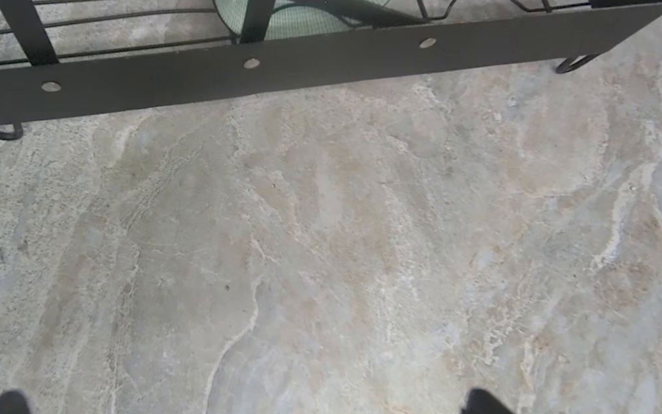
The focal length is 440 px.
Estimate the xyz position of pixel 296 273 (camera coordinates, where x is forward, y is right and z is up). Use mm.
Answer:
(255, -22, -34)

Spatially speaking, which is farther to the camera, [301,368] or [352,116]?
[352,116]

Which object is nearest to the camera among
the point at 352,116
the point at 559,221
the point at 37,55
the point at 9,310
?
the point at 37,55

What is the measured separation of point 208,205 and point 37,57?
11.4cm

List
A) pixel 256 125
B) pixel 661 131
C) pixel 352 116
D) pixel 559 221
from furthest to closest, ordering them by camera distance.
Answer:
pixel 661 131, pixel 559 221, pixel 352 116, pixel 256 125

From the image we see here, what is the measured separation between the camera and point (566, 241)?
0.312 metres

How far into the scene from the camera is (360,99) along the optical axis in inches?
11.47

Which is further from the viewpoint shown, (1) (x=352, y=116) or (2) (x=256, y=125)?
(1) (x=352, y=116)

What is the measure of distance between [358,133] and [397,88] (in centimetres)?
4.2

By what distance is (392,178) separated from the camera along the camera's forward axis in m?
0.285

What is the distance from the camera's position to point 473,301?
0.284 metres

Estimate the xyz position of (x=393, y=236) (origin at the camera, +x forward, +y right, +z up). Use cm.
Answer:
(27.8, 3.4, -1.5)

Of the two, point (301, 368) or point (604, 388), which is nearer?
point (301, 368)

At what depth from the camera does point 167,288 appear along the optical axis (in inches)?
9.13

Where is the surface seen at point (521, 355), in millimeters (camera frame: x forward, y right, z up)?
(286, 103, -76)

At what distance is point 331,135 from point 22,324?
7.77 inches

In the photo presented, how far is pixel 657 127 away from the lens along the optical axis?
35.5cm

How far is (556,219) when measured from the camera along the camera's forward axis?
0.313m

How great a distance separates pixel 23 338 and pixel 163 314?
70 millimetres

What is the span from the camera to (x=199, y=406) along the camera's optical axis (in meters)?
0.227

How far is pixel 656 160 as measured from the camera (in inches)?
13.65

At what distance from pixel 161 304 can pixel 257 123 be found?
11.3 cm
